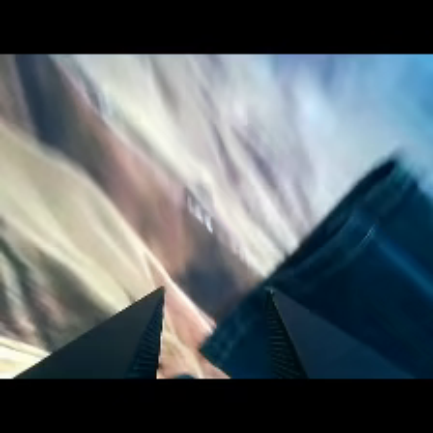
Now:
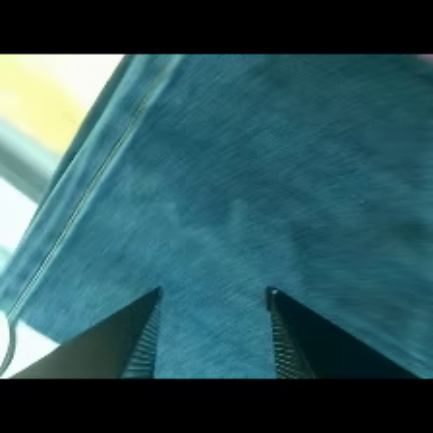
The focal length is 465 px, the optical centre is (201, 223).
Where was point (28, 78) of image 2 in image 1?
out of view
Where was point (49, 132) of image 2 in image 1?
out of view
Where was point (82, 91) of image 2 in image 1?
out of view
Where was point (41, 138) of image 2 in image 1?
out of view
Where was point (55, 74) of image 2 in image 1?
out of view
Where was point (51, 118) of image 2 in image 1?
out of view
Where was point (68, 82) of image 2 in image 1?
out of view
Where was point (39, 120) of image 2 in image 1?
out of view
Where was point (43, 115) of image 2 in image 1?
out of view
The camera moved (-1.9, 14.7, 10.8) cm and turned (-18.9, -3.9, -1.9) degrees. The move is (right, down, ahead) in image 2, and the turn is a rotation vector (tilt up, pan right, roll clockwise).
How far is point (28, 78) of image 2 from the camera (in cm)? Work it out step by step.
Same point in image 1: out of view, so can't triangulate
Depth ≈ 23.9 cm
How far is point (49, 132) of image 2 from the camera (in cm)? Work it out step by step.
Same point in image 1: out of view, so can't triangulate
Depth ≈ 24.3 cm
